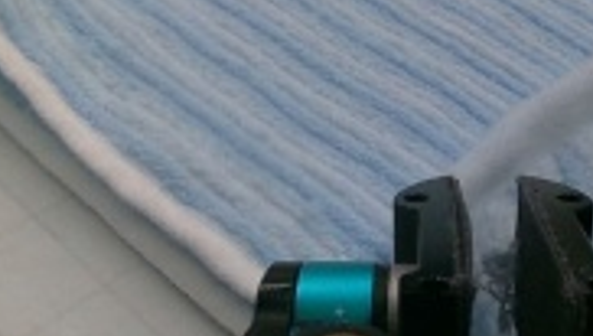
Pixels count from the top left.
Need depth of pixel (x=584, y=233) from the camera. Answer in a sentence.

Along the camera's viewing axis, pixel (x=584, y=233) is 0.084 metres out.

Which is more close to camera, pixel (x=291, y=275) or the towel at (x=294, y=24)? Answer in a sentence.

Between pixel (x=291, y=275) and the towel at (x=294, y=24), the one more in the foreground is pixel (x=291, y=275).

Compared with pixel (x=474, y=115), is pixel (x=86, y=203) farther from the camera?

no

Give the depth of pixel (x=50, y=207) relative to the camera. Answer in a sentence.

The distance from the camera to pixel (x=50, y=207) is 0.162 metres.

How far back from the lens is pixel (x=304, y=236)? Answer in a sentence.

From where the picture was taken, pixel (x=304, y=236) is about 0.162 metres away.

Say how far pixel (x=291, y=275) is from pixel (x=50, y=207). Answer in a sentence.

A string stretched from pixel (x=291, y=275) to pixel (x=50, y=207) would measure 0.092 metres.

Tell me how far into the scene pixel (x=184, y=233) sits, measured from the camera. Answer in a sentence.

The camera's distance to pixel (x=184, y=233) comes out to 0.154 metres.

Calculate the distance from pixel (x=184, y=233) to the towel at (x=294, y=24). Answer in a sentence.

The estimated distance from the towel at (x=294, y=24) to pixel (x=184, y=233) is 0.090 metres.

